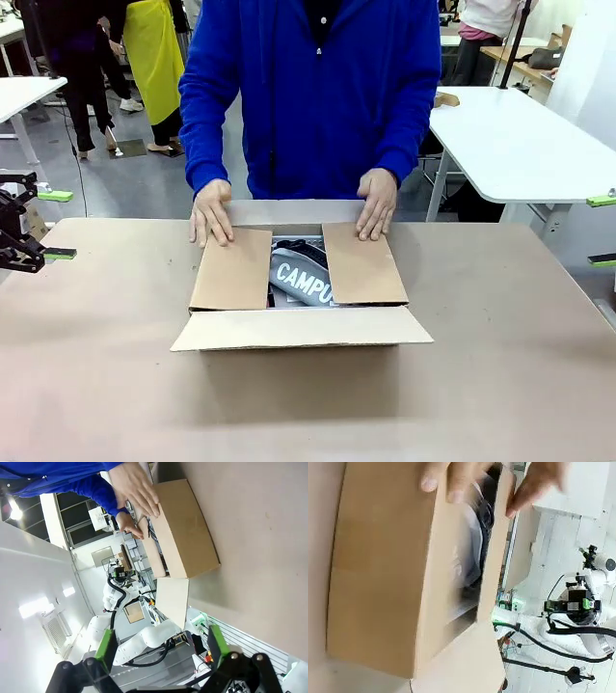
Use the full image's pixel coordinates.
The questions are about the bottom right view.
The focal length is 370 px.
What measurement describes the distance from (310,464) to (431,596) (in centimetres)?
16.5

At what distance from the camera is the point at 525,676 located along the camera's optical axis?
3593mm

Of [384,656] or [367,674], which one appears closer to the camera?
[384,656]

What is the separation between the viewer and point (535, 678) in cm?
356.7

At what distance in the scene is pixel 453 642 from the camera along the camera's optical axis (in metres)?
0.482

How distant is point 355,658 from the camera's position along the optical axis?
0.350 meters

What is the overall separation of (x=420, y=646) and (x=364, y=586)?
7.8 cm

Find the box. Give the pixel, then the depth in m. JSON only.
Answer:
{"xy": [386, 550], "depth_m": 0.329}

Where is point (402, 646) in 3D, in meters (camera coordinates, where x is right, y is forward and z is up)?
(-0.056, 0.334, -0.063)

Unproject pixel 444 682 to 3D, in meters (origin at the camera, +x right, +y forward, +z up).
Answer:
(-0.021, 0.422, -0.124)

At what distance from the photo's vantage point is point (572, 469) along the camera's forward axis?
2.128m

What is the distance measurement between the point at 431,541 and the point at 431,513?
0.97 inches

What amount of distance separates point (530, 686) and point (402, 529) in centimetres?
355.2

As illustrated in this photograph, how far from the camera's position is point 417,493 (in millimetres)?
315

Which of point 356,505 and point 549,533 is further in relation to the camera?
point 549,533

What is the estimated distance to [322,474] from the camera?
30.6 cm

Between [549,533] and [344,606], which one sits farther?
[549,533]

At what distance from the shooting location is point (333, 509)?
333 mm
